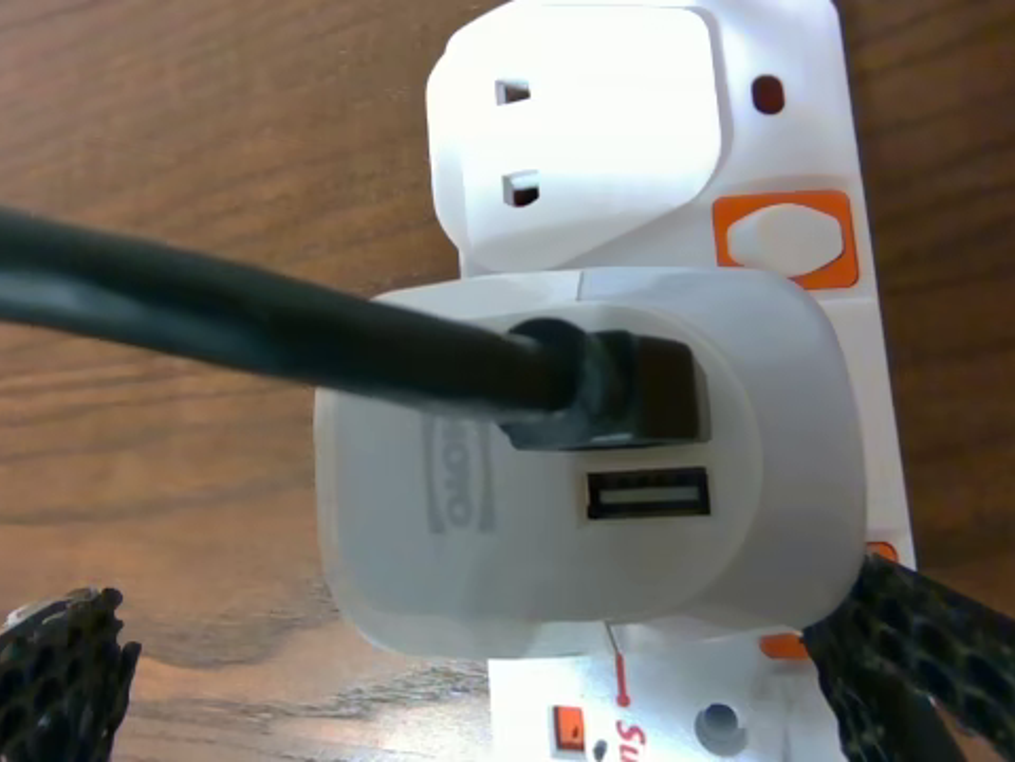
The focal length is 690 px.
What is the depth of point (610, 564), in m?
0.077
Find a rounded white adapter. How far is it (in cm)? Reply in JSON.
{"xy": [497, 547], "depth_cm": 8.1}
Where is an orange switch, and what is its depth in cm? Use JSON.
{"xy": [569, 718], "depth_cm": 11.0}
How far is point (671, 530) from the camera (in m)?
0.076
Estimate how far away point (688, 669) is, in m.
0.104
